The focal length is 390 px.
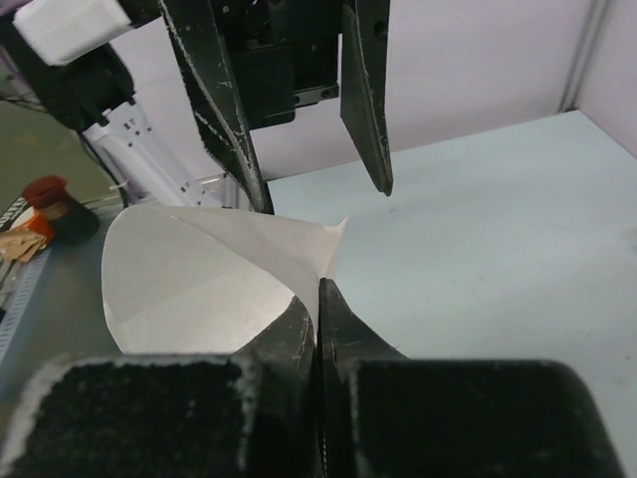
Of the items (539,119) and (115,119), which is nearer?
(115,119)

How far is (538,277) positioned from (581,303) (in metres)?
0.066

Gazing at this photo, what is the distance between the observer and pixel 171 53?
27.73 inches

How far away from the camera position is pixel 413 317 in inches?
23.11

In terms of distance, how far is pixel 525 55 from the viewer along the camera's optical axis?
31.25 inches

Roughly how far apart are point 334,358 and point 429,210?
684mm

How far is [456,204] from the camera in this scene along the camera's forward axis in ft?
2.373

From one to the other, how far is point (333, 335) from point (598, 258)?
66.5 cm

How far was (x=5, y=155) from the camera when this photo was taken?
127.6 cm

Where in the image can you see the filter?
(188, 285)

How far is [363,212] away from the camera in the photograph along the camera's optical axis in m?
0.750

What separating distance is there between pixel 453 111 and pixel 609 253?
0.440 m

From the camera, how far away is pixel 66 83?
42.4cm

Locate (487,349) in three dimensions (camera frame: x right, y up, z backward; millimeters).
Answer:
(228, -149, -536)

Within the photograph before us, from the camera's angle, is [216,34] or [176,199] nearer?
[216,34]

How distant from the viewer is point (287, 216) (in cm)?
78.3

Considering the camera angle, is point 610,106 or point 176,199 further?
point 610,106

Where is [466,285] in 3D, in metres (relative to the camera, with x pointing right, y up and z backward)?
(0.225, -0.069, -0.608)
